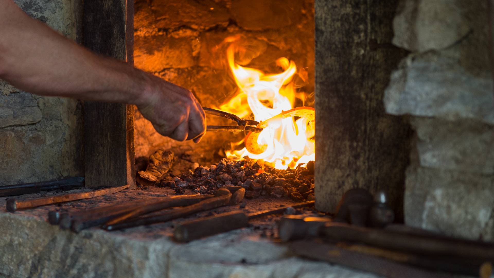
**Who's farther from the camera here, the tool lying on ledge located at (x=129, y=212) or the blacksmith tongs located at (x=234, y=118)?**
the blacksmith tongs

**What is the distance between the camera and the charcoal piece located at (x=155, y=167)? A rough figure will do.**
about 127 centimetres

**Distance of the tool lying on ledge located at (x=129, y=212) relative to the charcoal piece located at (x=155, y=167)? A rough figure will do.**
about 36 centimetres

